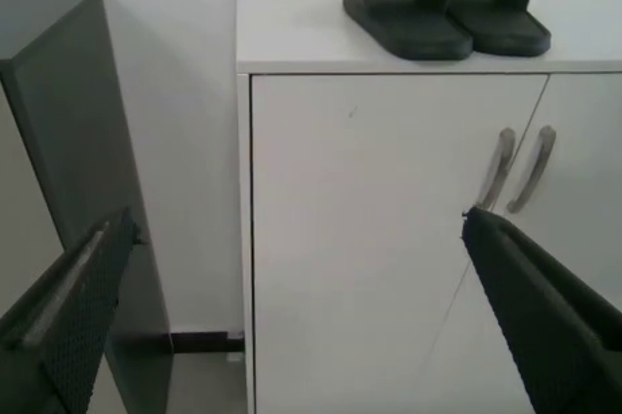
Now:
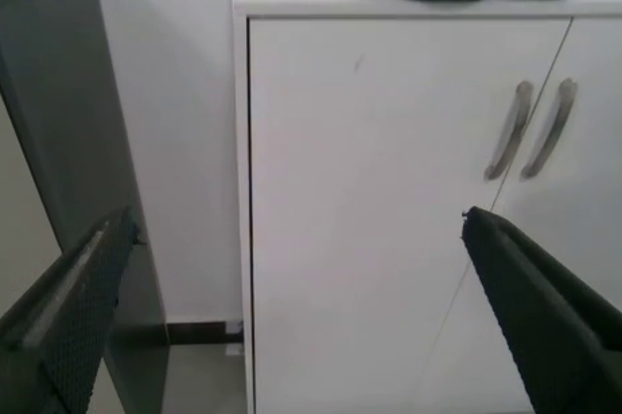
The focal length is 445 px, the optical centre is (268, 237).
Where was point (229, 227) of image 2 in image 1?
[231, 243]
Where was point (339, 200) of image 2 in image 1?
[335, 232]
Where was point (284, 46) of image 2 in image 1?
[284, 98]
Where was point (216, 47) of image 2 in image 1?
[220, 76]
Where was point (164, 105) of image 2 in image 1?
[170, 129]
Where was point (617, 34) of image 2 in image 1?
[593, 86]
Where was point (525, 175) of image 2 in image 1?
[510, 209]
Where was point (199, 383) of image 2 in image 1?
[201, 391]
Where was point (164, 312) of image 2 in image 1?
[168, 321]
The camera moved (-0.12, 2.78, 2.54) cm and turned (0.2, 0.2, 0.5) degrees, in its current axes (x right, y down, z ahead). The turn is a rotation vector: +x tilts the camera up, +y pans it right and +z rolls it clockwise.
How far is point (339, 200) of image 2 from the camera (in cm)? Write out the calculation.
Same point in image 1: (335, 232)
Lens distortion: small
Without the rotation = (335, 232) rotated by (-0.2, -0.2, -0.5) degrees = (333, 233)
Shift in y = 233 − 200 = 33 px
Pixels from centre = 233 − 237 = -4 px
Depth = (focal length × move down − pixels from centre × move ahead) ÷ shift = (445 × 2.78 − (-4) × 2.54) ÷ 33 = (1237.1 − (-10.16)) ÷ 33 = 1247.26 ÷ 33 = 37.8 cm
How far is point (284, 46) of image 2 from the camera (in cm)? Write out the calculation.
Same point in image 1: (284, 98)
Lens distortion: small
Without the rotation = (284, 98) rotated by (-0.2, -0.2, -0.5) degrees = (281, 100)
Shift in y = 100 − 46 = 54 px
Pixels from centre = 100 − 237 = -137 px
Depth = (focal length × move down − pixels from centre × move ahead) ÷ shift = (445 × 2.78 − (-137) × 2.54) ÷ 54 = (1237.1 − (-347.98)) ÷ 54 = 1585.08 ÷ 54 = 29.4 cm
